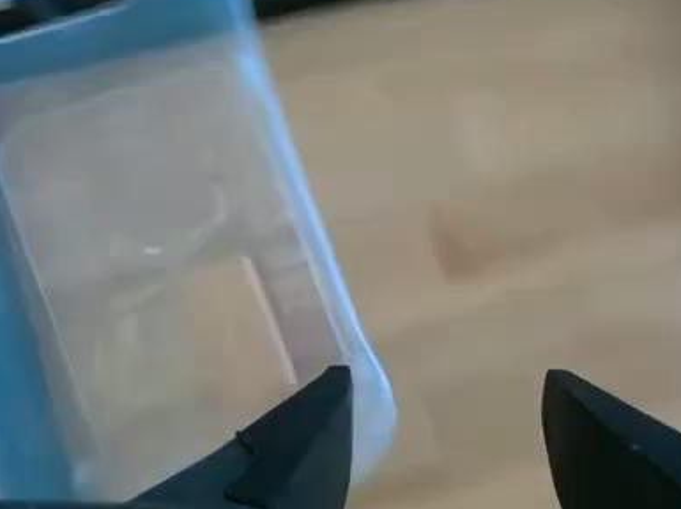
Query: how far in front of the tool tip is the tan block at (209, 334), along the approach
(Unit: centimeters)
Result: 15.2 centimeters.
Query: Horizontal alignment with the tan block at (209, 334) requires moving which way, left or right?
Result: Left.
